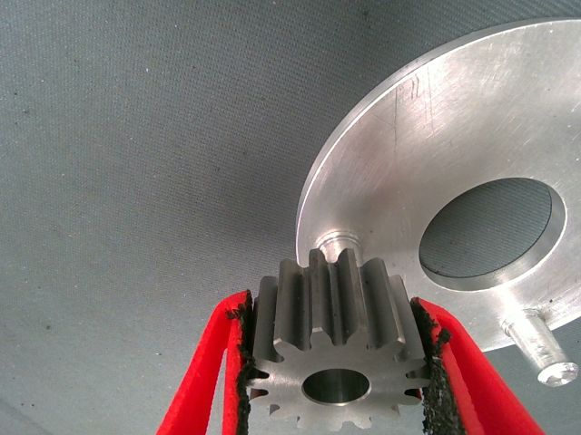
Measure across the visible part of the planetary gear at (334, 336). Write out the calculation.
Real span ≈ 3.7 cm
Edge pixels: (255, 330), (421, 343)
Span in the image = √((421 − 255)² + (343 − 330)²) = 167 px
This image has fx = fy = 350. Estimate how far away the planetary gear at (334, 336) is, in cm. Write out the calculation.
Distance from the camera = focal length × real span ÷ span in the image = 350 × 3.7 ÷ 167 = 7.8 cm
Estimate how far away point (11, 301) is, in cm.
13.5
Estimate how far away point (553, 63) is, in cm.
8.7
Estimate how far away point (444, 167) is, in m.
0.101
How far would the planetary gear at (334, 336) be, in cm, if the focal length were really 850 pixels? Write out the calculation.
Distance from the camera = focal length × real span ÷ span in the image = 850 × 3.7 ÷ 167 = 18.8 cm
